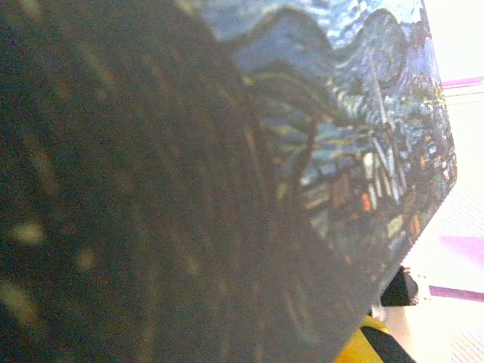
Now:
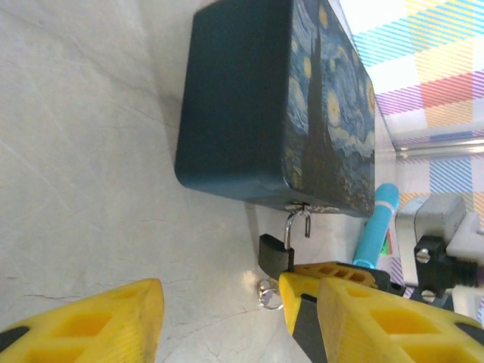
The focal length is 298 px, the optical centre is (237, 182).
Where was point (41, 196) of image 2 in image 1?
out of view
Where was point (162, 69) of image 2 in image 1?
out of view
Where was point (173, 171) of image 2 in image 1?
out of view
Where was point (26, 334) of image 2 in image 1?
on the gripper
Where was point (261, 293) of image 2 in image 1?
out of view
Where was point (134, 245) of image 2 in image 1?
out of view
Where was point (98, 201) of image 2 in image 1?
out of view
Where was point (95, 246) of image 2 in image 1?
out of view
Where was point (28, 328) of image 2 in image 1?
on the gripper
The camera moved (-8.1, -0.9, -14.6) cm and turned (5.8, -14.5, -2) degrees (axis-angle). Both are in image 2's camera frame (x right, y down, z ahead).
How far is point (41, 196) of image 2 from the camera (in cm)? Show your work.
Same point in image 1: out of view, so can't triangulate
Depth by eye ~ 12.1 cm
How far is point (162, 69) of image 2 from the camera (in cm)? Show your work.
Same point in image 1: out of view, so can't triangulate
Depth by eye ~ 17.5 cm
